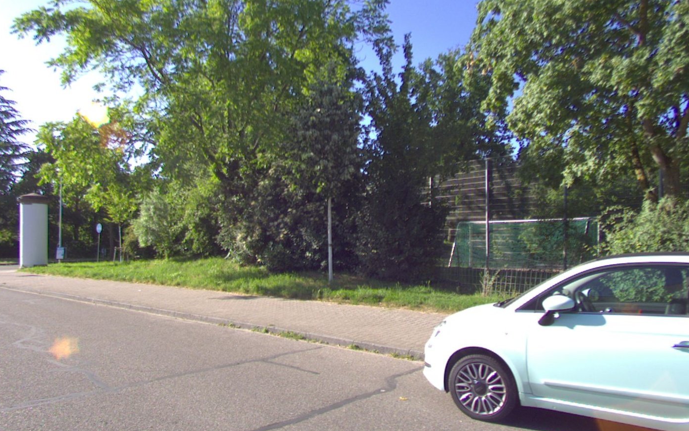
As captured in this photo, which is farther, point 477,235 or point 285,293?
point 477,235

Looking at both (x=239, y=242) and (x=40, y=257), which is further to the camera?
(x=40, y=257)

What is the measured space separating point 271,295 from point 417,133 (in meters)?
5.66

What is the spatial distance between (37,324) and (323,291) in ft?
21.1

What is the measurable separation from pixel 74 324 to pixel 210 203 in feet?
29.2

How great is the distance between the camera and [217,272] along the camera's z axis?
17161mm

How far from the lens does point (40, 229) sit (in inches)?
1035

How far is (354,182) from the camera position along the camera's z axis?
15.5 metres

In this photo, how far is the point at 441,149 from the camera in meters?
13.7

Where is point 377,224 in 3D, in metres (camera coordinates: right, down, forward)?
(0.90, 0.27, 14.01)

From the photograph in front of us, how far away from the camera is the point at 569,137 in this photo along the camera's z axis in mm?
11068

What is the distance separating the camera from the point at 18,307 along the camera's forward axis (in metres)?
12.1

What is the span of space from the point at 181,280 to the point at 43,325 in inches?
289

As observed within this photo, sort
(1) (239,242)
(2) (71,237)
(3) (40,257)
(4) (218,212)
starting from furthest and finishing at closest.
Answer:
(2) (71,237) > (3) (40,257) > (4) (218,212) > (1) (239,242)

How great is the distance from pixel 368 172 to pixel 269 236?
150 inches

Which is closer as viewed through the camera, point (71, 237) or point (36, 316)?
point (36, 316)

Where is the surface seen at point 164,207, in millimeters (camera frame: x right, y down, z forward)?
(-8229, -366, 22004)

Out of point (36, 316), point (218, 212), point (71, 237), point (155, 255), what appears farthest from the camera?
point (71, 237)

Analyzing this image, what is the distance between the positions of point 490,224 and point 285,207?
7.23m

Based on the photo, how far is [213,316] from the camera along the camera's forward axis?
10.2 m

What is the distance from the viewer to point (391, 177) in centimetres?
1421

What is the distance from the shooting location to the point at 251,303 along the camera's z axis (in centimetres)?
1210

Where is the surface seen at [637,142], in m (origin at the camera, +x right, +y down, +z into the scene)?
(5.31, -1.27, 9.53)
